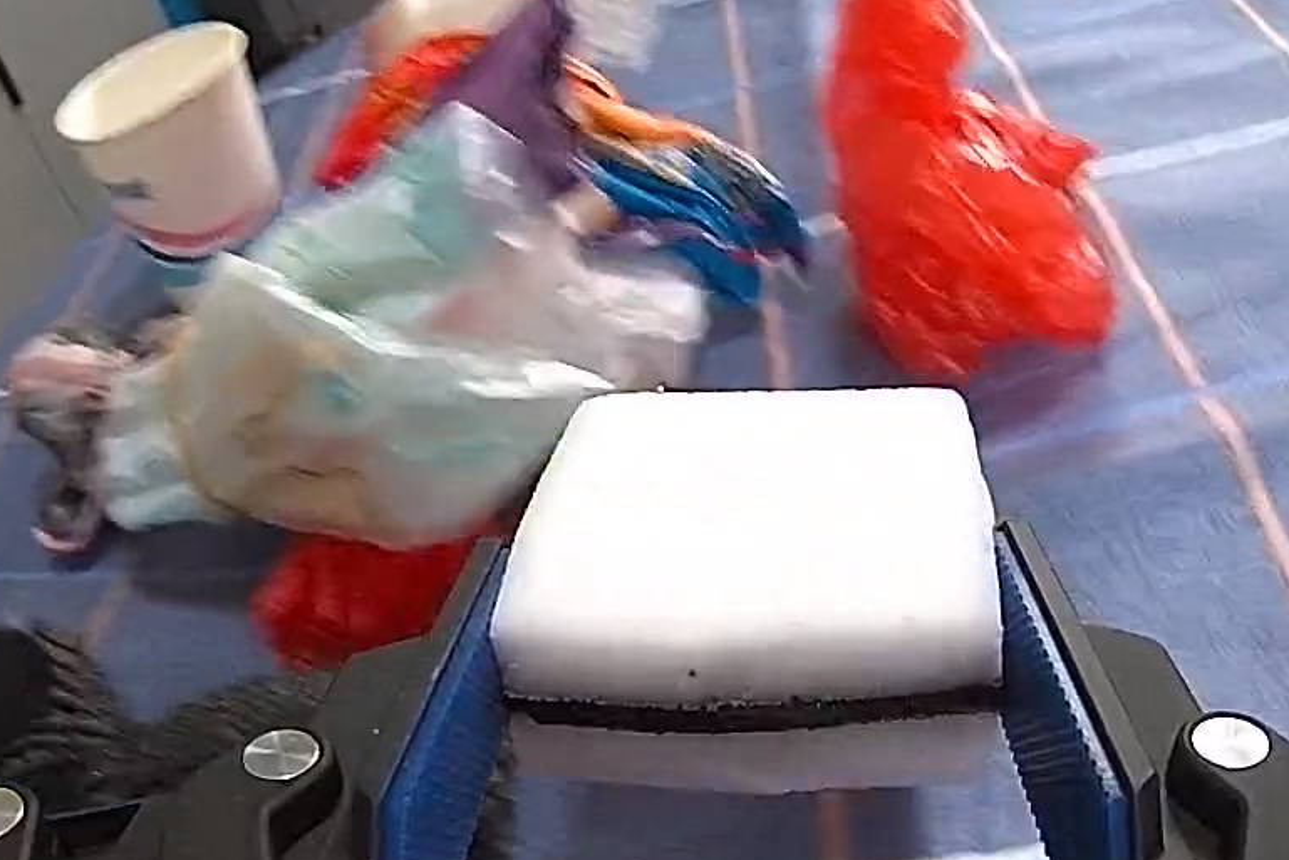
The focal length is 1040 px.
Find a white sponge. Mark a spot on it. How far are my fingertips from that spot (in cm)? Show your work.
Where the fingertips would meet: pixel (749, 581), depth ≈ 12.9 cm
White sponge: pixel (713, 543), depth ≈ 11.6 cm
Ahead = object depth - fingertip depth = 11.6 - 12.9 = -1.3 cm
Right of the fingertips ≈ -0.4 cm
Down from the fingertips ≈ -0.8 cm
Straight-line distance = √(ahead² + right² + down²) = √((-1.3)² + (-0.4)² + (-0.8)²) = 1.6 cm
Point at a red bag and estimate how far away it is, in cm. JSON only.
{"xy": [973, 248], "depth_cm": 20.7}
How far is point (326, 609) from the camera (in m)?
0.193
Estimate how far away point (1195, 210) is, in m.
0.253
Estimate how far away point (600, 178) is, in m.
0.259
